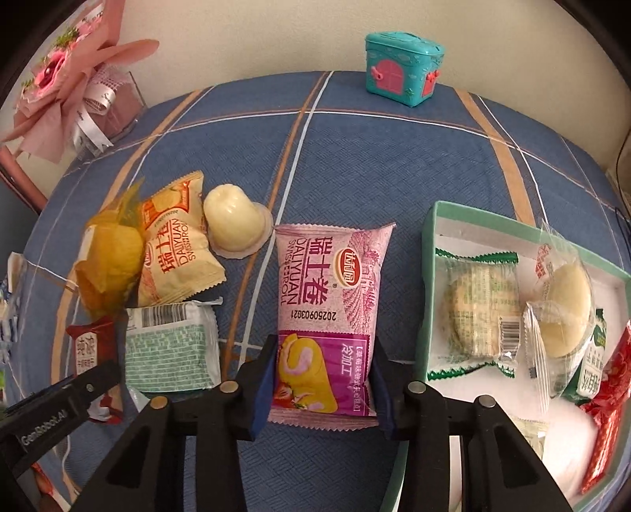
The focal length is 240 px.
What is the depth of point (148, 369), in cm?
10.1
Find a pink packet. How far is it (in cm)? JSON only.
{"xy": [329, 278], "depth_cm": 9.9}
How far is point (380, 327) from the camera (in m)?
0.129
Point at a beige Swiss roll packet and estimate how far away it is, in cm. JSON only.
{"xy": [180, 267], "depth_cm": 12.3}
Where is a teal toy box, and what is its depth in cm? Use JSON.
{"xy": [410, 86], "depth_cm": 19.1}
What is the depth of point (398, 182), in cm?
16.5
